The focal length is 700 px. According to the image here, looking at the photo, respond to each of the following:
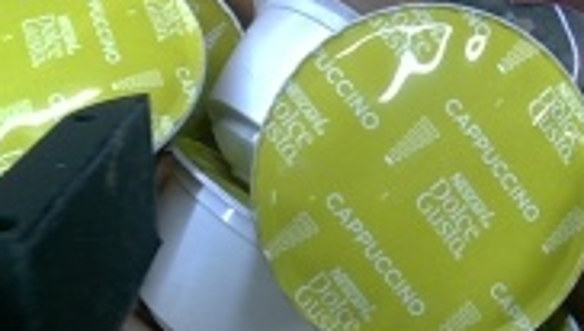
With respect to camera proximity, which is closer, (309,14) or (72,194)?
(72,194)

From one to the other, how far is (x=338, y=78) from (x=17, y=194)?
0.047m

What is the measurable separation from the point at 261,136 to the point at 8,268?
45 mm

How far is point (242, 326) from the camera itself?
0.399 ft

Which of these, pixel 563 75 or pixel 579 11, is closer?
pixel 563 75

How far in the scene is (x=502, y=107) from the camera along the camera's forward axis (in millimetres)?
101

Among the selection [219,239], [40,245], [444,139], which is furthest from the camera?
[219,239]

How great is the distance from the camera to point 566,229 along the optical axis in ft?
0.337

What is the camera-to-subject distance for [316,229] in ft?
0.332

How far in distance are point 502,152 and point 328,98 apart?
0.027 metres

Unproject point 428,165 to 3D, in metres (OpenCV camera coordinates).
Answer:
(0.020, 0.000, 0.101)

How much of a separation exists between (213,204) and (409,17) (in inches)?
1.87

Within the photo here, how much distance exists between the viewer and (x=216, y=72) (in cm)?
14.7

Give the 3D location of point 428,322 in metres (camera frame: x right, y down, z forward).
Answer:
(0.020, 0.023, 0.103)

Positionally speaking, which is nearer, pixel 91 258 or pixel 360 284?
pixel 91 258

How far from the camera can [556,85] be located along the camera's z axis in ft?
0.334

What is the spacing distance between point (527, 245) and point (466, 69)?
2.8cm

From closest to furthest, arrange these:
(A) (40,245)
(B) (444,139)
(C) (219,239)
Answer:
(A) (40,245) < (B) (444,139) < (C) (219,239)

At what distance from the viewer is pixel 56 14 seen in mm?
129

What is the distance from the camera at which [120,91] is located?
0.404 ft

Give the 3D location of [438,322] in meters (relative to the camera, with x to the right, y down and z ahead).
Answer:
(0.022, 0.023, 0.103)

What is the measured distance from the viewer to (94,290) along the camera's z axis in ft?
0.256

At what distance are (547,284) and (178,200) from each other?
0.064 m
